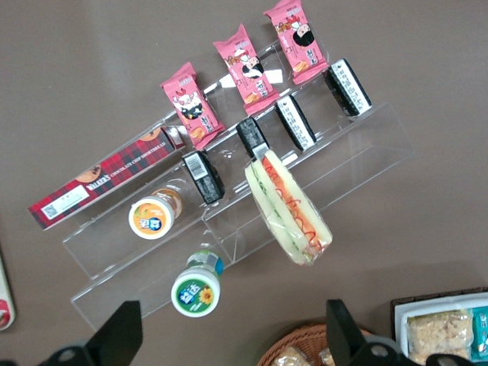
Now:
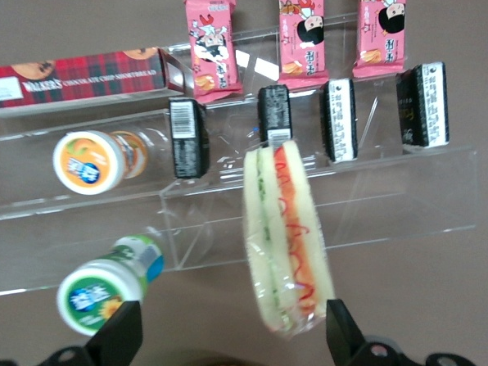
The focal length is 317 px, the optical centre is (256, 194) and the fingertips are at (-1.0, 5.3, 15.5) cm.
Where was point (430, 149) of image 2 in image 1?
[362, 114]
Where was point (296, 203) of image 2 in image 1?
[287, 187]
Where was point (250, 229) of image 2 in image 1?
[266, 215]
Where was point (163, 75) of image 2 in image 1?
[170, 142]
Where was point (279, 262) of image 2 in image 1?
[290, 226]
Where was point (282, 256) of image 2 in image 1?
[290, 222]
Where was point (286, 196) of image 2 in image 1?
[279, 186]
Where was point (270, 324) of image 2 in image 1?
[298, 262]
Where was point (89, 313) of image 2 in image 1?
[193, 302]
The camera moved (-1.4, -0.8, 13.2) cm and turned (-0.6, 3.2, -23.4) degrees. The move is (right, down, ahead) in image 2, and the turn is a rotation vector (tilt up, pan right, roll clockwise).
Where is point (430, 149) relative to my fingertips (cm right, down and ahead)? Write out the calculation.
Match in image 1: (362, 114)
Lens distortion: small
Corrected for the turn = (362, 114) rotated by (0.6, -3.2, 23.4) degrees = (366, 156)
Disparity in x = 366 − 430 = -64 px
Pixels from centre = 366 − 256 = 110 px
Depth = (focal length × move right − pixels from centre × move ahead) ÷ disparity = (317 × (-1.4) − 110 × 13.2) ÷ (-64) = (-443.8 − 1452) ÷ (-64) = -1895.8 ÷ (-64) = 29.6 cm
Right of the camera = (x − centre x) × depth ÷ focal length = (430 − 256) × 29.6 ÷ 317 = 16.2 cm
Down from the camera = (y − centre y) × depth ÷ focal length = (149 − 194) × 29.6 ÷ 317 = -4.2 cm
From the fingertips = (right, down, depth) − fingertips = (16.2, -4.2, 29.6) − (-1.0, 5.3, 15.5) = (17.2, -9.5, 14.1) cm
Between the fingers? no
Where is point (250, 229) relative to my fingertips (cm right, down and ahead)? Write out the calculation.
Match in image 1: (266, 215)
Lens distortion: small
Corrected for the turn = (266, 215) rotated by (0.6, -3.2, 23.4) degrees = (240, 210)
Disparity in y = 210 − 229 = -19 px
Pixels from centre = 210 − 194 = 16 px
Depth = (focal length × move down − pixels from centre × move ahead) ÷ disparity = (317 × (-0.8) − 16 × 13.2) ÷ (-19) = (-253.6 − 211.2) ÷ (-19) = -464.8 ÷ (-19) = 24.5 cm
Right of the camera = (x − centre x) × depth ÷ focal length = (250 − 256) × 24.5 ÷ 317 = -0.5 cm
Down from the camera = (y − centre y) × depth ÷ focal length = (229 − 194) × 24.5 ÷ 317 = 2.7 cm
From the fingertips = (right, down, depth) − fingertips = (-0.5, 2.7, 24.5) − (-1.0, 5.3, 15.5) = (0.5, -2.6, 9.0) cm
Between the fingers? no
